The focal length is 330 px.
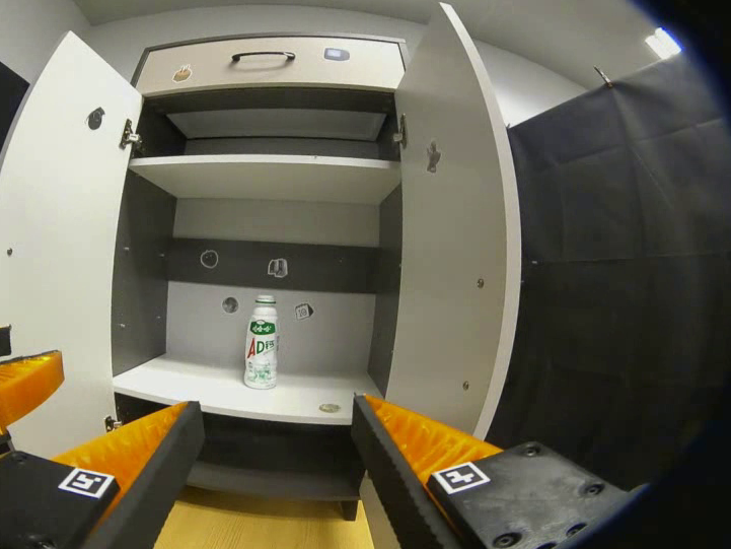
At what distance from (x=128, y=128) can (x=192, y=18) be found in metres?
1.968

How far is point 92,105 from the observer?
0.266m

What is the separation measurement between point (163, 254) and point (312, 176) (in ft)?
1.253

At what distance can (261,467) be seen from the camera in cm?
56.2

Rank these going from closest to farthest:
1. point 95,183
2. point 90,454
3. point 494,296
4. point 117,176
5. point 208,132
1. point 90,454
2. point 494,296
3. point 95,183
4. point 117,176
5. point 208,132

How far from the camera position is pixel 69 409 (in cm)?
26.7

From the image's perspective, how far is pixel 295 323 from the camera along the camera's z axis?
0.695 metres

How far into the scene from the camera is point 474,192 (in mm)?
270

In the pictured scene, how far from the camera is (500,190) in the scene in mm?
229

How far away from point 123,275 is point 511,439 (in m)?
1.368

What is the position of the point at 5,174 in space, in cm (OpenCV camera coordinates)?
(-33.9, -11.2, 15.1)

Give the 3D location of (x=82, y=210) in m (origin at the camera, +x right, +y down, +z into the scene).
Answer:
(-0.365, -0.095, 0.299)

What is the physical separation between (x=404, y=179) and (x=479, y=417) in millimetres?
386

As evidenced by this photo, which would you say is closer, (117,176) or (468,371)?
(468,371)

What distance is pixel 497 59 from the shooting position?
159.1 centimetres

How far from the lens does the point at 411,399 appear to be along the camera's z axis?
37.8cm

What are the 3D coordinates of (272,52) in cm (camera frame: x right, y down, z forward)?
(-13.0, -44.2, 42.9)

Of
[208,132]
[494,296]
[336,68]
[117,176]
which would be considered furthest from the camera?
[208,132]

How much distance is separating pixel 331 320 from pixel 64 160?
1.998 ft

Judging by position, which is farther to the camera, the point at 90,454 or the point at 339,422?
the point at 339,422

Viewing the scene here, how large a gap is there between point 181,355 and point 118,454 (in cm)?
66.9

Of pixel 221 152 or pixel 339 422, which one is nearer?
pixel 339 422

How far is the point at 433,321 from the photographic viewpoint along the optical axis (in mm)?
354
